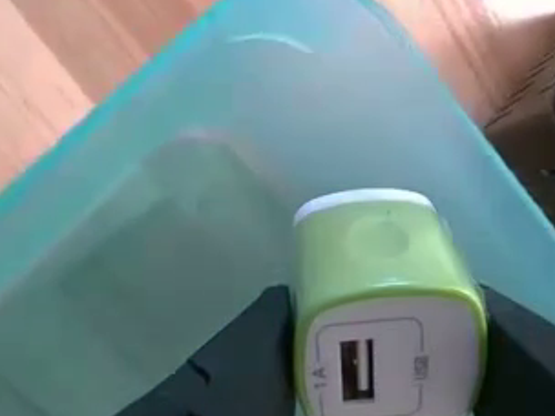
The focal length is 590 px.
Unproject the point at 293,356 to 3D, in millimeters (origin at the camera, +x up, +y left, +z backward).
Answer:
(-22, -3, -89)

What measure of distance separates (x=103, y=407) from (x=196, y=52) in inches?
3.45

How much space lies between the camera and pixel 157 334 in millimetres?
143

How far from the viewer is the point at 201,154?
150 millimetres

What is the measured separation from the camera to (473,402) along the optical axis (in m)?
0.089

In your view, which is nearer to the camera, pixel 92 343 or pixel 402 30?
pixel 92 343

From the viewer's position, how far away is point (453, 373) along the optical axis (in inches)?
3.41

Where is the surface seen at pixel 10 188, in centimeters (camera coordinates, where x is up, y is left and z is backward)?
(0.4, 5.7, -13.3)

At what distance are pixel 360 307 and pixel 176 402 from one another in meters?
0.029

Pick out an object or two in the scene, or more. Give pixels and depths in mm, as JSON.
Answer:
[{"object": "pale green charger", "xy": [386, 307], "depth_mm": 82}, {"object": "teal tray", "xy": [104, 225], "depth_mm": 140}]

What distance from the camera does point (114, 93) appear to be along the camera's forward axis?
14.3 centimetres

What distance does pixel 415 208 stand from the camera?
100 millimetres

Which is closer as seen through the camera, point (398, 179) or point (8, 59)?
point (8, 59)

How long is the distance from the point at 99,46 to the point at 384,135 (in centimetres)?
8.0

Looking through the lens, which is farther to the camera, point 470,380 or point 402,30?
point 402,30

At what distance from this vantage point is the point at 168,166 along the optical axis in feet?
0.481

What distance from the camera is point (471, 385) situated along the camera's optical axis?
0.288 feet

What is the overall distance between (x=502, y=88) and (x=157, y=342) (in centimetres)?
13.2
